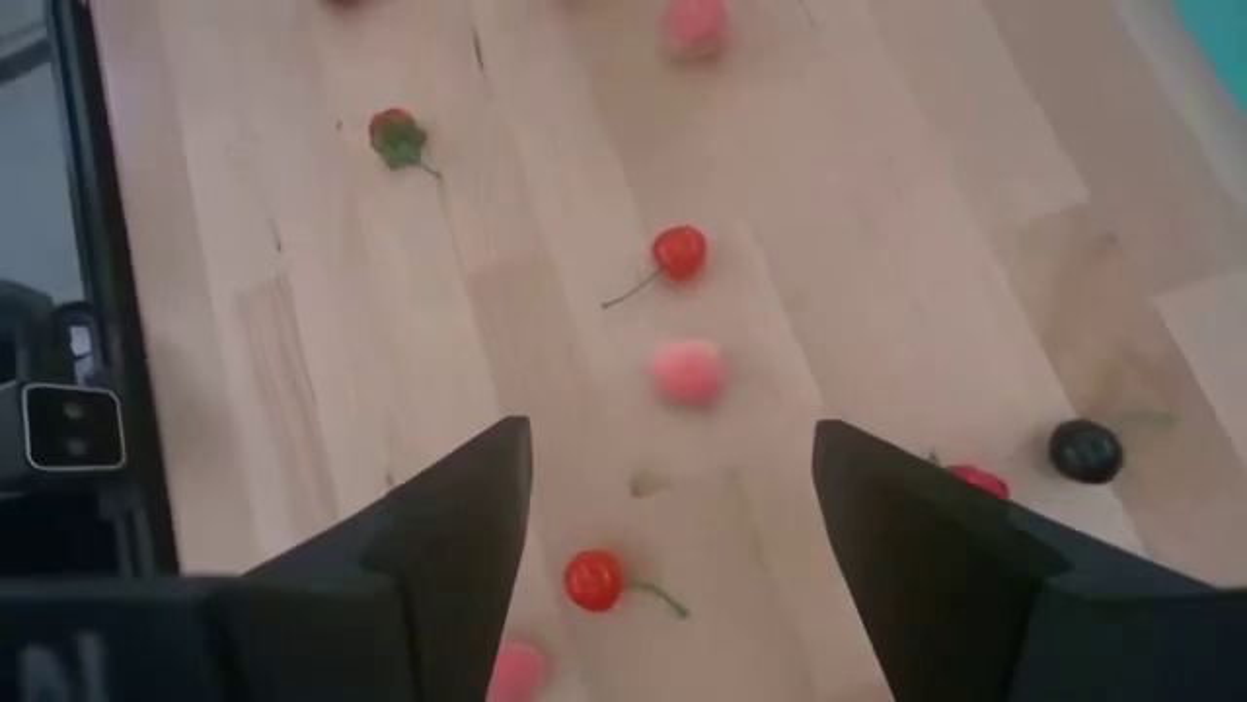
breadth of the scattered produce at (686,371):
0.033 m.
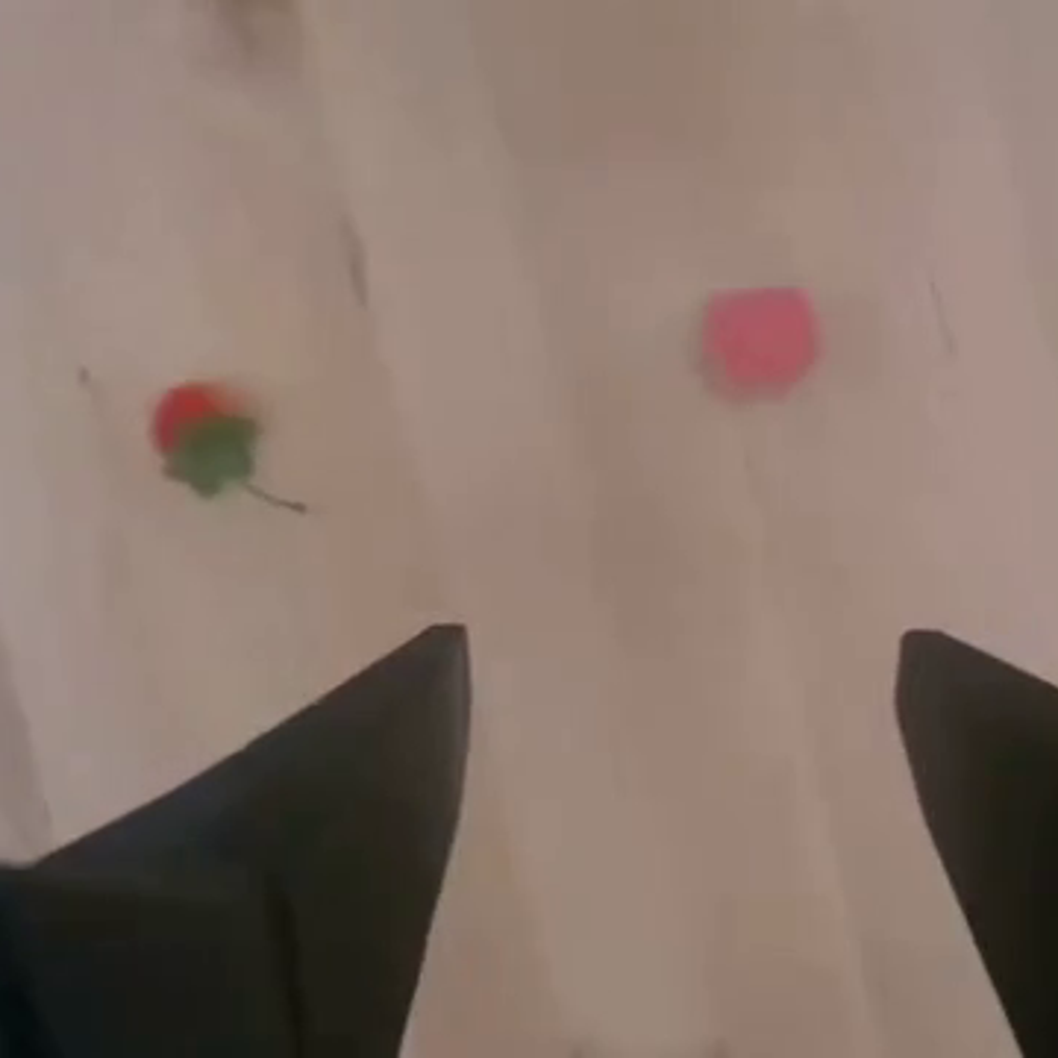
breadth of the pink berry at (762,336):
0.034 m.
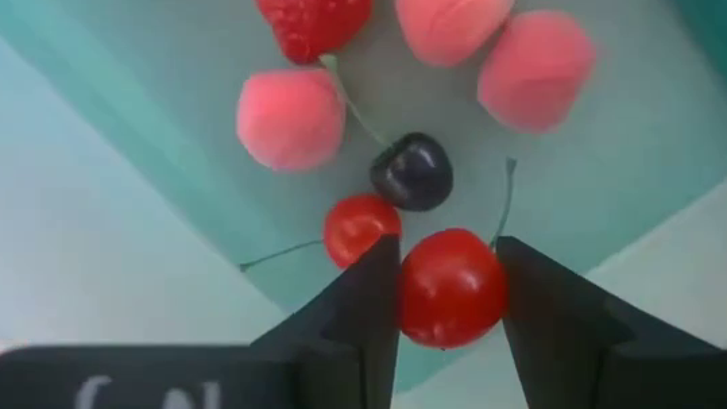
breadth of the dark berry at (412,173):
0.025 m.
